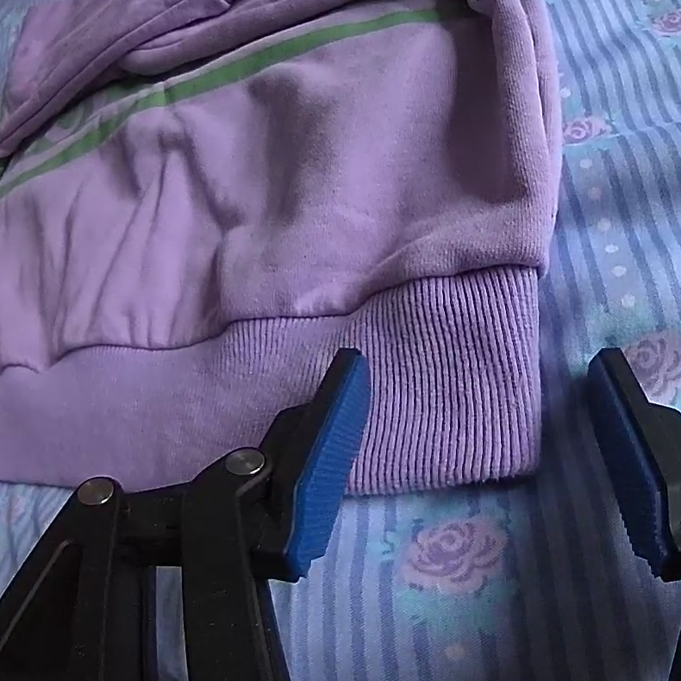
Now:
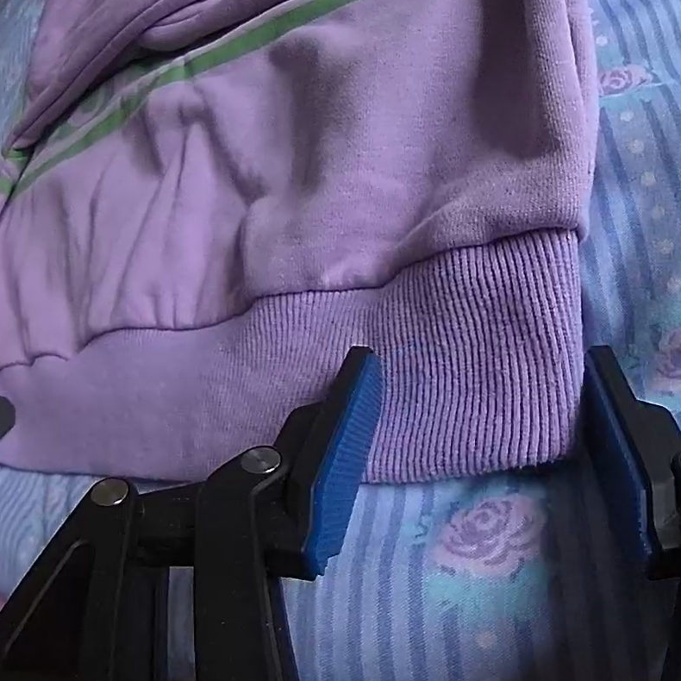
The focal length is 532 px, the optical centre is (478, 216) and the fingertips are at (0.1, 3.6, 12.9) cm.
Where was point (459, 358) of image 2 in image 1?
[423, 379]
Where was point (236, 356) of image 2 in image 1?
[209, 376]
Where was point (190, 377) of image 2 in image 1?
[163, 396]
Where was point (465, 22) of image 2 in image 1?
[439, 69]
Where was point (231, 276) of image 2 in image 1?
[205, 300]
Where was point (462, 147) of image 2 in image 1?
[432, 187]
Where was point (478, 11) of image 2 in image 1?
[452, 59]
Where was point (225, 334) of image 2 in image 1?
[199, 354]
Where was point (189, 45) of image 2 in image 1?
[170, 71]
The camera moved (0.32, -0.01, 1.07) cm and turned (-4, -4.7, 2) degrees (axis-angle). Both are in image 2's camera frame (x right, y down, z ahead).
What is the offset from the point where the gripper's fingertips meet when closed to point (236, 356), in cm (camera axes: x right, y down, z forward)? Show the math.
Match in image 1: (209, 376)
Lens distortion: too large to triangulate
Depth ≈ 14.0 cm
Right of the camera ≈ -7.1 cm
Down from the camera ≈ 4.1 cm
Offset = (right, down, depth) - fingertips = (-7.1, 4.1, 14.0) - (0.1, 3.6, 12.9) = (-7.2, 0.5, 1.1) cm
Between the fingers? no
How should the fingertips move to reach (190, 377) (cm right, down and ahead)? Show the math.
Match in image 1: (163, 396)
Lens distortion: too large to triangulate
Depth ≈ 14.4 cm
Right of the camera ≈ -9.1 cm
Down from the camera ≈ 5.1 cm
Offset = (right, down, depth) - fingertips = (-9.1, 5.1, 14.4) - (0.1, 3.6, 12.9) = (-9.2, 1.5, 1.5) cm
Between the fingers? no
